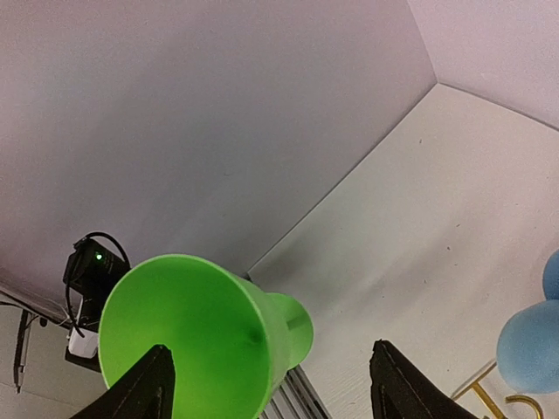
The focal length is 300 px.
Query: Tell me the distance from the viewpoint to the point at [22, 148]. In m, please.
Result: 0.373
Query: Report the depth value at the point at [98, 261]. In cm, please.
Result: 29.4
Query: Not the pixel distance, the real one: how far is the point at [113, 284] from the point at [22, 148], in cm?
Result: 30.9
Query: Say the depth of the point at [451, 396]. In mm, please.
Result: 335
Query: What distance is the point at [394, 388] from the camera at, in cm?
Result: 7.2
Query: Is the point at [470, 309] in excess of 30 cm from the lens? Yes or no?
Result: yes
